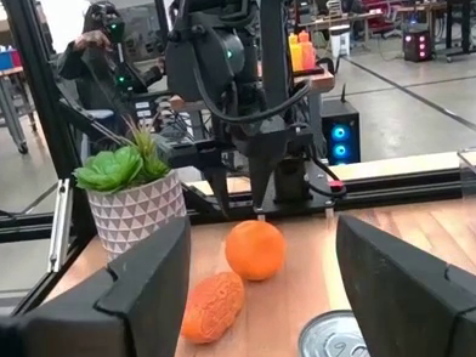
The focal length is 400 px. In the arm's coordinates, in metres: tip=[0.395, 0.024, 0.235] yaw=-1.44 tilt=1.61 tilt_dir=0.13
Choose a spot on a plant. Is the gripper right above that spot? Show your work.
Plant: pixel (130, 197)
Going straight down, the gripper lands: below the image
Gap right in the image: about -0.167 m
Gap up in the image: about 0.375 m
Image right, in the arm's axes = (cos(yaw), sin(yaw)) = (cos(-1.44), sin(-1.44)) = (0.130, -0.991)
Image up, in the arm's axes = (-sin(yaw), cos(yaw)) = (0.991, 0.130)
Move = gap right * image right + gap up * image up = -0.167 * (0.130, -0.991) + 0.375 * (0.991, 0.130) = (0.350, 0.214) m
Goal = tip + move = (0.395, 0.024) + (0.350, 0.214) = (0.745, 0.238) m
Distance to move = sqrt(0.350^2 + 0.214^2) = 0.410 m
Lined up (within 0.02 m)? 0.410 >= 0.02, so no
